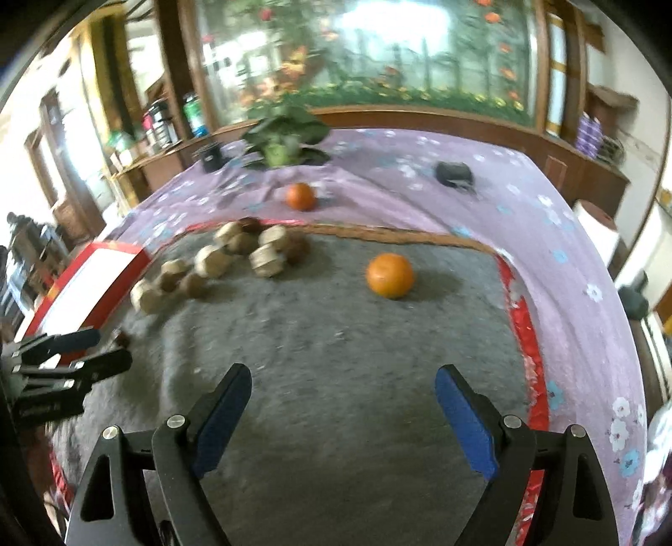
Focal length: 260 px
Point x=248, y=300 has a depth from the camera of 8.1 in.
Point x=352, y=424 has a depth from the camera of 5.4 in.
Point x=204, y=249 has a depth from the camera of 8.7 in.
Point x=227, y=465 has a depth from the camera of 4.8 in.
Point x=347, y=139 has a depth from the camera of 19.8 in.
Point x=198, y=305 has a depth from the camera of 8.2 in.
